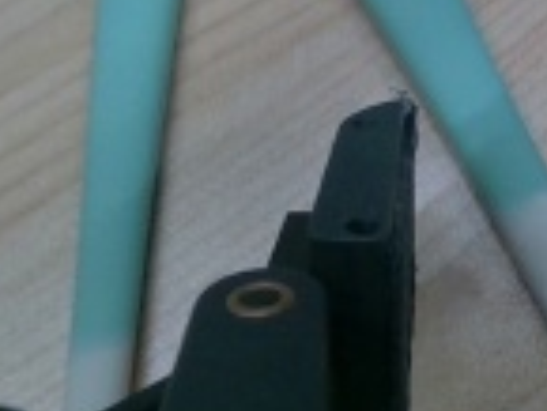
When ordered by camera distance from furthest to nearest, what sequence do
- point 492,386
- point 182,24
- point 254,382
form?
1. point 182,24
2. point 492,386
3. point 254,382

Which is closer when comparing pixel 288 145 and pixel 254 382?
pixel 254 382

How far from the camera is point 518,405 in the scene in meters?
0.12

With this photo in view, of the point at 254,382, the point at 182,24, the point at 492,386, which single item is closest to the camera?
the point at 254,382

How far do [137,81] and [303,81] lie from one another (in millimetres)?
27

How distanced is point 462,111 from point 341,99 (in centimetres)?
2.1

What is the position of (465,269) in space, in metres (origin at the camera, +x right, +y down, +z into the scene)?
(0.030, 0.010, 0.126)

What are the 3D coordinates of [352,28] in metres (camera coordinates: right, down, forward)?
(0.014, -0.031, 0.140)

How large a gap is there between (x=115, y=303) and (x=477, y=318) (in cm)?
5.4

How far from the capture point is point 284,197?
13.5 cm

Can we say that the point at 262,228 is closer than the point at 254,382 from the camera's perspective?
No

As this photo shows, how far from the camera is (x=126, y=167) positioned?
0.14 metres

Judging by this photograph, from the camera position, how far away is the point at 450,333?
12.4 centimetres

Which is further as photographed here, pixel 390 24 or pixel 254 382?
pixel 390 24

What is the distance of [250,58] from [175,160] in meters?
0.02

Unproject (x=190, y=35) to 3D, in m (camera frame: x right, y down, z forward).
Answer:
(-0.014, -0.030, 0.145)

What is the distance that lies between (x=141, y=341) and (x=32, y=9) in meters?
0.06

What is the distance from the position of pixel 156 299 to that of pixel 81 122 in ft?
0.11

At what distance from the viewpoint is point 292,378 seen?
6.3 cm

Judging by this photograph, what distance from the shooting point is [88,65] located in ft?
0.49

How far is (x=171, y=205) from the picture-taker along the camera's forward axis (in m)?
0.14

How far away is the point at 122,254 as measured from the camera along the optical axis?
13.3 cm

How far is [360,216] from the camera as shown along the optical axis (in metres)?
0.08
